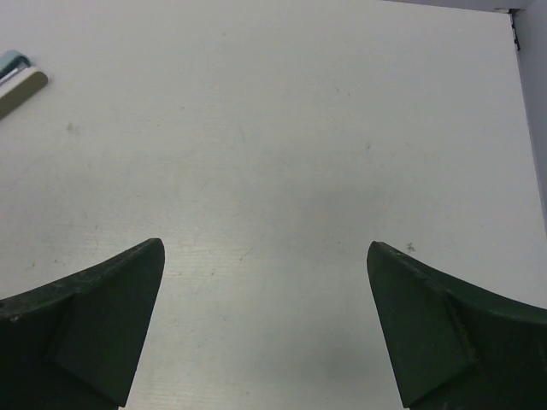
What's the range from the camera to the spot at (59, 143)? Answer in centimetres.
41.7
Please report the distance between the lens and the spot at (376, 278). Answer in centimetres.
13.7
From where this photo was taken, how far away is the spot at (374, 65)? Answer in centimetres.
48.0
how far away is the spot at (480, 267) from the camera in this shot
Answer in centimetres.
41.0
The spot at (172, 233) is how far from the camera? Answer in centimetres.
39.7
